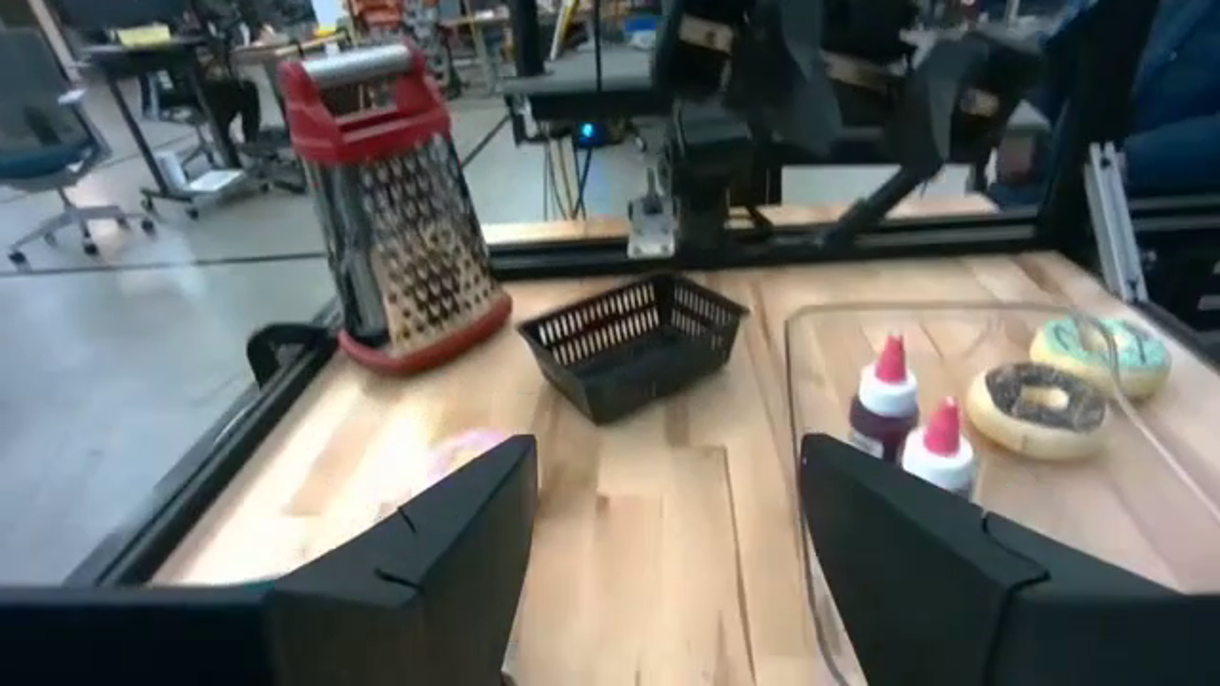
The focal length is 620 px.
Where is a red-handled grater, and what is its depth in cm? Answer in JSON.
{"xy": [426, 302], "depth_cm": 53.1}
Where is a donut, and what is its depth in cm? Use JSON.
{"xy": [1036, 408], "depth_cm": 39.1}
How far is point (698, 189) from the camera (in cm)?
62.9
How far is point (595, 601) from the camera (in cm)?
33.8
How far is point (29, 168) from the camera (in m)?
3.295
